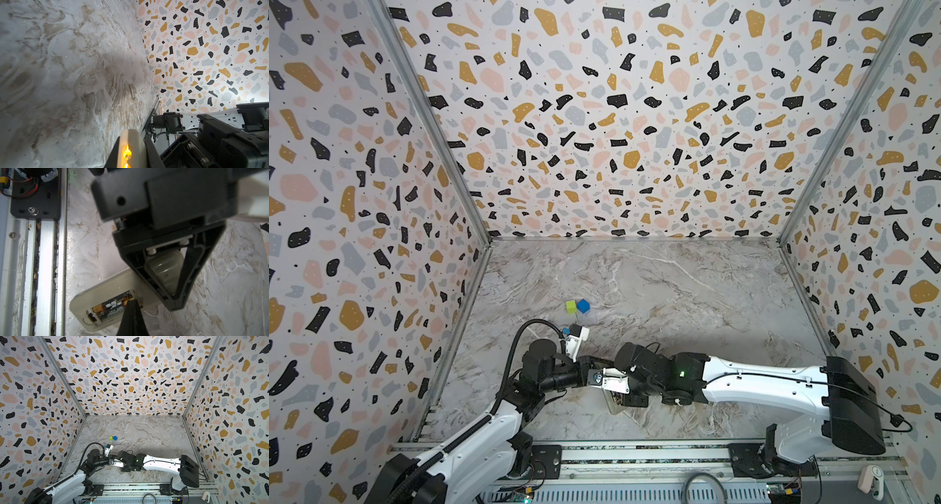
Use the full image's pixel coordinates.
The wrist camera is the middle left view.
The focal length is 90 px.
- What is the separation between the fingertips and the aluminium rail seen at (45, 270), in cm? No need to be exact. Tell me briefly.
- 18 cm.
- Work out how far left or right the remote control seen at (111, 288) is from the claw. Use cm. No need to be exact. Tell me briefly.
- Looks like 2 cm to the left.
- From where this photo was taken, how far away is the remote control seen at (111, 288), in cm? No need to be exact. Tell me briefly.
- Roughly 9 cm from the viewpoint.
